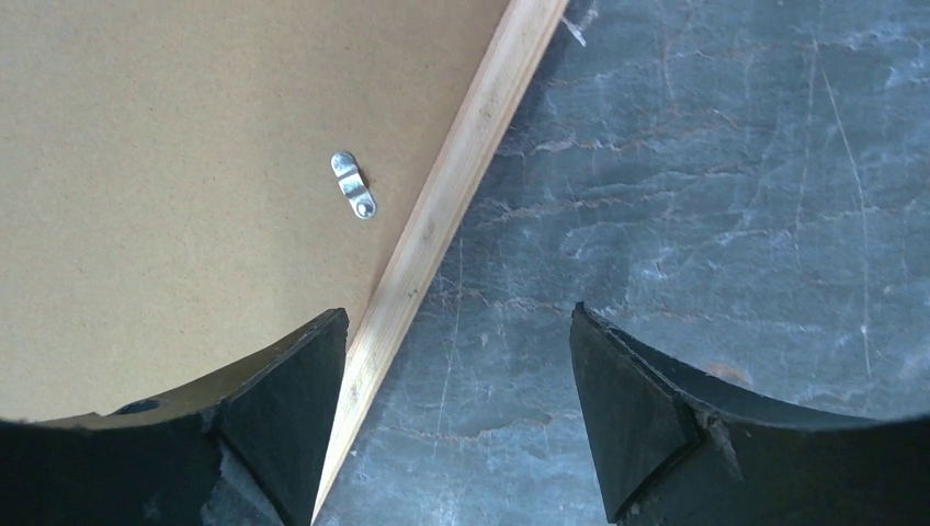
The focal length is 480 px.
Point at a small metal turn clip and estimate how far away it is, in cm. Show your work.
Location: (343, 163)
Endpoints: (337, 152), (368, 219)
Size in the image = sqrt((368 - 337)^2 + (219 - 152)^2) = 74 px
Actual size: about 2.6 cm
Depth = focal length * actual size / size in the image = 480 * 2.6 / 74 = 16.9 cm
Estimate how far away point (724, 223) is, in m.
0.17
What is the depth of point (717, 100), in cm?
15.8
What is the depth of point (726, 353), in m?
0.18
